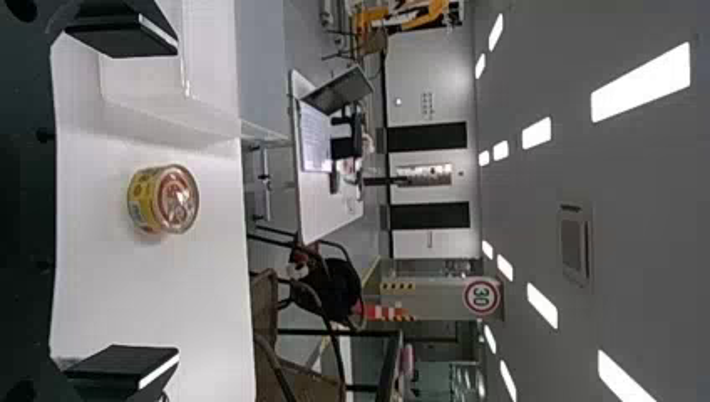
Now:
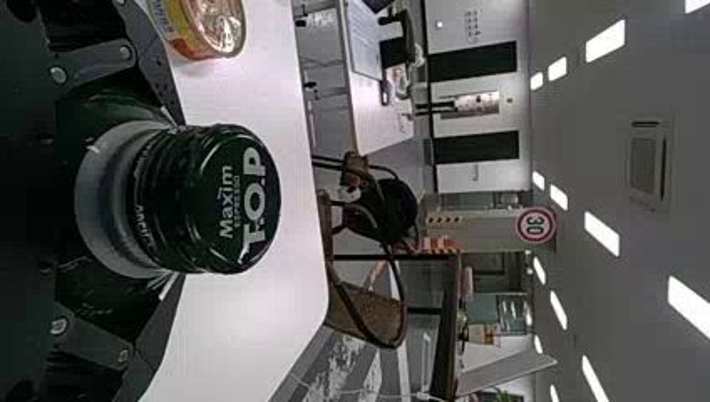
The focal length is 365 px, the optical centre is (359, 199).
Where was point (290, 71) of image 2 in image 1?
[235, 210]
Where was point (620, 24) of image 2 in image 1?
[547, 120]
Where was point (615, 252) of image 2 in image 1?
[554, 325]
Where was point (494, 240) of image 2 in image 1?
[446, 308]
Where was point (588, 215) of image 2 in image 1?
[531, 287]
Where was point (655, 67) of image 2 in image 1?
[576, 161]
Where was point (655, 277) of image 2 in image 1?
[588, 350]
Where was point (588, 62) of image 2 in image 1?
[524, 149]
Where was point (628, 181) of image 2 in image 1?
[561, 258]
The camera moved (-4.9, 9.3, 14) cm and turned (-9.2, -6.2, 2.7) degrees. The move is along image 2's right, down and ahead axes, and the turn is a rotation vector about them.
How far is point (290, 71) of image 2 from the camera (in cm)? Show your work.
In image 1: (235, 210)
Lens distortion: small
Without the rotation = (235, 210) rotated by (9.2, 6.2, -2.7) degrees = (276, 156)
Disparity in y = 156 − 71 = 85 px
Pixels from centre = 156 − 199 = -43 px
Depth = (focal length × move down − pixels from centre × move ahead) / disparity = (365 × 9.3 − (-43) × 14) / 85 = (3394.5 − (-602)) / 85 = 3996.5 / 85 = 47.0 cm
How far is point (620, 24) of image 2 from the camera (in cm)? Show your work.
In image 1: (547, 120)
Lens distortion: small
Without the rotation = (547, 120) rotated by (9.2, 6.2, -2.7) degrees = (606, 37)
Disparity in x = 606 − 620 = -14 px
Pixels from centre = 606 − 359 = 247 px
Depth = (focal length × move right − pixels from centre × move ahead) / disparity = (365 × (-4.9) − 247 × 14) / (-14) = (-1788.5 − 3458) / (-14) = -5246.5 / (-14) = 374.8 cm
